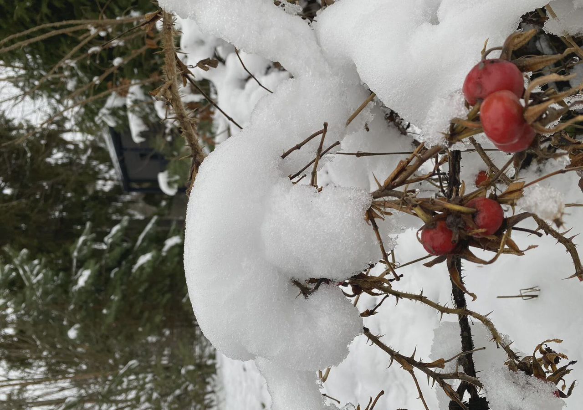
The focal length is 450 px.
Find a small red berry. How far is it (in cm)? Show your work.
Location: (493, 80)
Opposite edges: (463, 86), (522, 73)
Span in pixels = √((522 - 463)² + (86 - 73)²) = 60 px
True span ≈ 2.1 cm
Distance from the camera = focal length · true span / span in pixels = 450 · 2.1 / 60 = 15.8 cm
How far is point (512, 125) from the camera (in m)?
0.145
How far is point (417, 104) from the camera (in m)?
0.221
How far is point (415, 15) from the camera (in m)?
0.224
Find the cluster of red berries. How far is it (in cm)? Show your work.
Location: (500, 103)
Opposite edges: (484, 60), (518, 151)
Span in pixels = √((518 - 484)² + (151 - 60)²) = 97 px
True span ≈ 3.3 cm
Distance from the camera = focal length · true span / span in pixels = 450 · 3.3 / 97 = 15.3 cm
